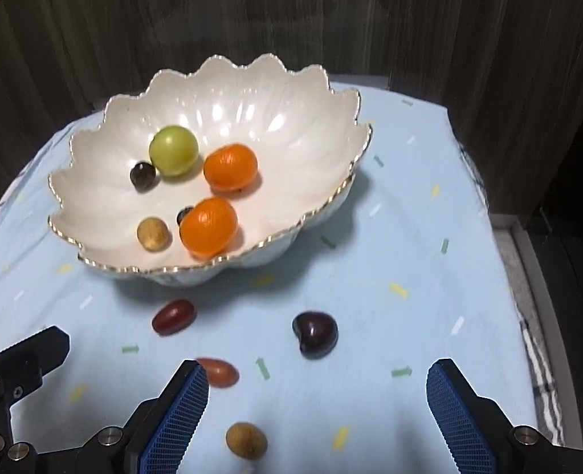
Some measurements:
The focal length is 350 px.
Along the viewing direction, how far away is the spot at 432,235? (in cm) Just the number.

27

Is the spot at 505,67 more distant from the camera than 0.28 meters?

yes

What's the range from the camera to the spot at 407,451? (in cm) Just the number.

17

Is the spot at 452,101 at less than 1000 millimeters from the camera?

yes

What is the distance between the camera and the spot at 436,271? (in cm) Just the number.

25

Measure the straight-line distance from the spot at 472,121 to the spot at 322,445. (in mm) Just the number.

647

